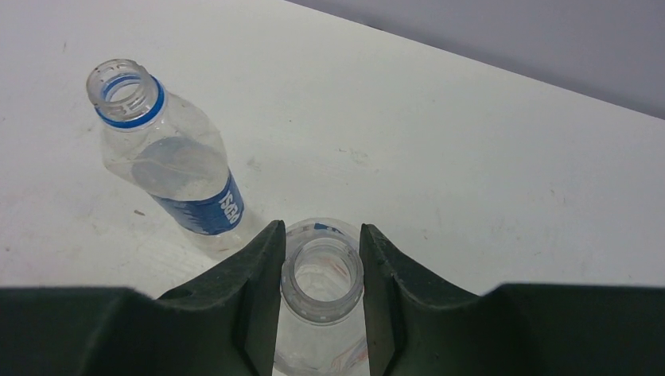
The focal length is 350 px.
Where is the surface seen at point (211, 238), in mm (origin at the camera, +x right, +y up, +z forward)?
(-105, -44, 298)

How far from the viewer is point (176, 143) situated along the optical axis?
179 mm

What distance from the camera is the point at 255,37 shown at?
0.462 m

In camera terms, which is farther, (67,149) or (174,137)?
(67,149)

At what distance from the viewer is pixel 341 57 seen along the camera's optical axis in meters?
0.462

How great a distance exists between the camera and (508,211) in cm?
39.5

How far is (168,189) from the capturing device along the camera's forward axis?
210mm

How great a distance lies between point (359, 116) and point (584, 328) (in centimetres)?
40.9

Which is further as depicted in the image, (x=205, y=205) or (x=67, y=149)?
(x=67, y=149)

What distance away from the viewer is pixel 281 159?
0.396 metres

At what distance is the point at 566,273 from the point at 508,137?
17.2cm

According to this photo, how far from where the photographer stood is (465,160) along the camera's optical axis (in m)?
0.416

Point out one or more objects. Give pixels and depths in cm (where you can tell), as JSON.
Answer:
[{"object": "short bottle", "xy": [321, 277]}, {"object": "blue-label Pepsi bottle", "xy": [171, 168], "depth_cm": 19.2}]

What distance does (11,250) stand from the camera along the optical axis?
33.1 centimetres

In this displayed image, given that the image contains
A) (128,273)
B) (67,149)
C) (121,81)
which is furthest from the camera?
(67,149)

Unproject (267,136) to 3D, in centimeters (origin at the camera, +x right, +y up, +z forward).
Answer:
(-7.6, 6.1, 40.5)

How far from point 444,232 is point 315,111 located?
207 mm

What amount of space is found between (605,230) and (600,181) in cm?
6.4
